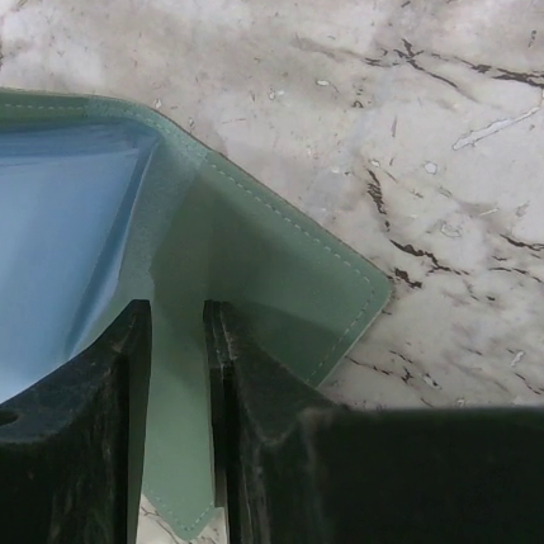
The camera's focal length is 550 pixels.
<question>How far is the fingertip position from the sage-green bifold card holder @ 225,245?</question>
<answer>22 millimeters, roughly.</answer>
